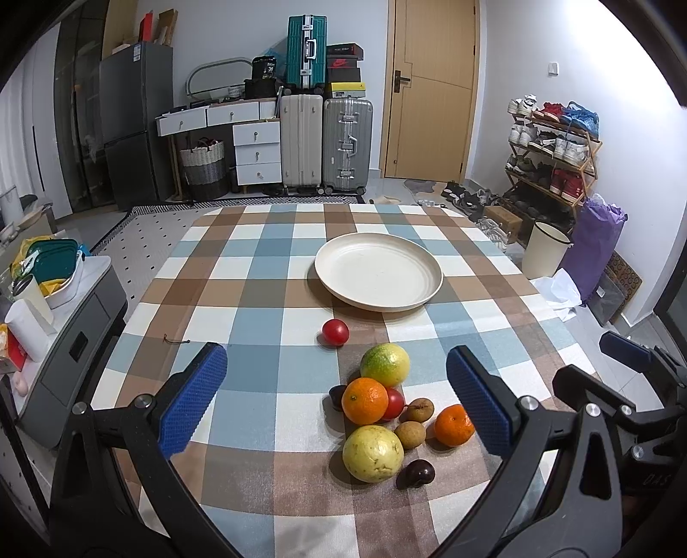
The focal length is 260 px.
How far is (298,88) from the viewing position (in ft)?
5.041

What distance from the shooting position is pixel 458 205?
1837mm

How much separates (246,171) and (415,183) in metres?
1.518

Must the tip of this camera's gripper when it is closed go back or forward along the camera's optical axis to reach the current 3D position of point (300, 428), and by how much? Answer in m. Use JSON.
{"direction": "forward", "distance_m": 0.084}

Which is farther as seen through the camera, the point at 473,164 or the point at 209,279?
the point at 473,164

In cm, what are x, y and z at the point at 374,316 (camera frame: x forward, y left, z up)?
(34.2, -5.0, -6.3)

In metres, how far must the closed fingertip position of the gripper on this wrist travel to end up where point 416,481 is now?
0.157

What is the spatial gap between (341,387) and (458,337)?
0.175 meters

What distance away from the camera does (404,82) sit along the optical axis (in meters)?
1.864

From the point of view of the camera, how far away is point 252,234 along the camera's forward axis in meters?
0.516

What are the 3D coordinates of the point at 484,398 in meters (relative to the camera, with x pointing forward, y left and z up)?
(0.073, -0.052, -0.045)

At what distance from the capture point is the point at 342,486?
0.168 meters

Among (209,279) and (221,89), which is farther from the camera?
(221,89)

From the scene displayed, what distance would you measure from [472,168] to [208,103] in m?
2.527

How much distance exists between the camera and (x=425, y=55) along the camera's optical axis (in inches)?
66.83

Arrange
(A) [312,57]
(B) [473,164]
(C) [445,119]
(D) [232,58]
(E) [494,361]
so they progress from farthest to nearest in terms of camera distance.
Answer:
(B) [473,164]
(C) [445,119]
(D) [232,58]
(A) [312,57]
(E) [494,361]

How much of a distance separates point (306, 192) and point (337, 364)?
1.801 metres

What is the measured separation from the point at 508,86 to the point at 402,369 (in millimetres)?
2546

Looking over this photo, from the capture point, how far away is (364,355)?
249mm

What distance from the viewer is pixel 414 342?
30.8 cm

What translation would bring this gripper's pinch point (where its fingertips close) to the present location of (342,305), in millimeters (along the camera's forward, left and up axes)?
(229, -8, -16)

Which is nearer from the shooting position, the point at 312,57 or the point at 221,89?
the point at 312,57

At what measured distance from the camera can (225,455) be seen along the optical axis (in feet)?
0.593

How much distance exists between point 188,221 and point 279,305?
1557 mm

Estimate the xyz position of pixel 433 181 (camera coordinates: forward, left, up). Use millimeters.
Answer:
(2435, -979, 878)

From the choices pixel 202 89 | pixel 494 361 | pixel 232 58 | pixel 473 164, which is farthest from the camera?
pixel 473 164

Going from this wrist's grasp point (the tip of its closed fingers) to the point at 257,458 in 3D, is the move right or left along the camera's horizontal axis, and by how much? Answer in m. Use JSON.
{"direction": "left", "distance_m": 0.071}
